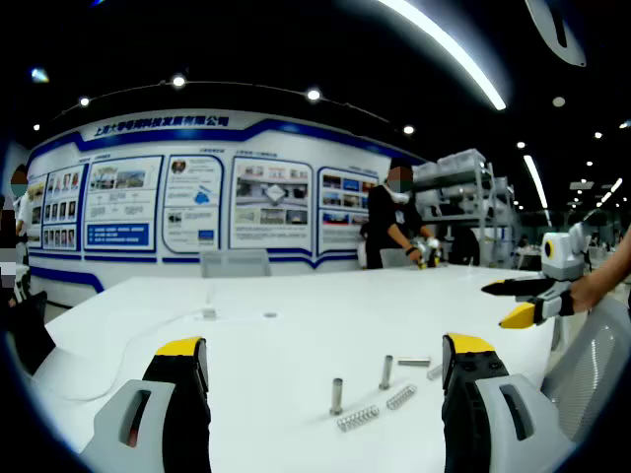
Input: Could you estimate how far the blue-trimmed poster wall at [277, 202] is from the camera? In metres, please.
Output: 2.28 m
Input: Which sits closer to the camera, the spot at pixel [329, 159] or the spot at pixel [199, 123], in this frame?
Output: the spot at pixel [199, 123]
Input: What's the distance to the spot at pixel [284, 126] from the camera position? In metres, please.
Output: 2.28 m
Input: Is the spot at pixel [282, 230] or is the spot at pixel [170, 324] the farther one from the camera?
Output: the spot at pixel [282, 230]
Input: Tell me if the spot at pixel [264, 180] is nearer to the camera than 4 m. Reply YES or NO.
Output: YES
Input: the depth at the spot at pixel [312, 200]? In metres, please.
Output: 2.46 m
